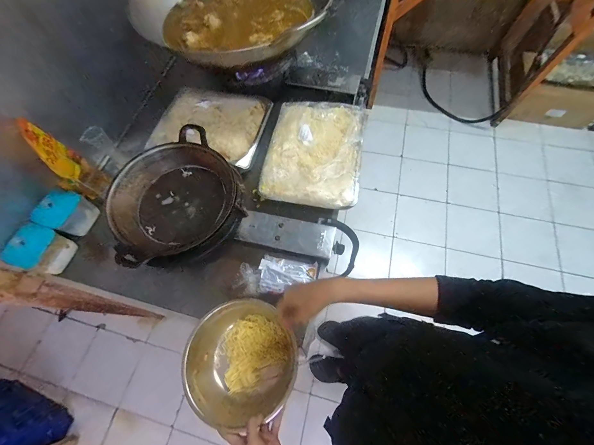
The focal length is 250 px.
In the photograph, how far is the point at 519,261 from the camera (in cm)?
144.8

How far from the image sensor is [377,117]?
6.029 ft

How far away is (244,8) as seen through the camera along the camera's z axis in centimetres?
77.4

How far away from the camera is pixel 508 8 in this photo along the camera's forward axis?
142.1cm

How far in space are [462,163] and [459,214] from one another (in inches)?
13.71

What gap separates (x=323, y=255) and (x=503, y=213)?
1.519 m

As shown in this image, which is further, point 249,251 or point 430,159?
point 430,159

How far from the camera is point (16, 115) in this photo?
60.5 cm

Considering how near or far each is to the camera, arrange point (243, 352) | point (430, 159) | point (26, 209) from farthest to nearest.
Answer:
point (430, 159), point (26, 209), point (243, 352)

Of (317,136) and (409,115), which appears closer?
(317,136)

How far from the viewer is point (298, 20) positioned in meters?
0.714

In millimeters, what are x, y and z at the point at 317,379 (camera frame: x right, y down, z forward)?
(99, 764, 1236)

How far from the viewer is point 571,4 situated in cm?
123.0

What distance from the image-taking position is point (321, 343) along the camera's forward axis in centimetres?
130.5

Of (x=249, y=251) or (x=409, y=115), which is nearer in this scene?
(x=249, y=251)

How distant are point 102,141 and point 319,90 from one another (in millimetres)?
696

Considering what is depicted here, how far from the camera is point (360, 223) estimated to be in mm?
1593

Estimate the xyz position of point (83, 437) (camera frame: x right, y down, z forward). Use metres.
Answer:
(-1.028, 1.035, 1.221)

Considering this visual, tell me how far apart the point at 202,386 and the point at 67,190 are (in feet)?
2.112

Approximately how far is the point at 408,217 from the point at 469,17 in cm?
135.6

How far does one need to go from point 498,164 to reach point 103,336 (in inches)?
103.07

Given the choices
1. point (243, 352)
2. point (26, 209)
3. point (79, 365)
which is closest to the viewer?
point (243, 352)

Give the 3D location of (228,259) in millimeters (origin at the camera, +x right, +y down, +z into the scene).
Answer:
(-178, 97, 661)
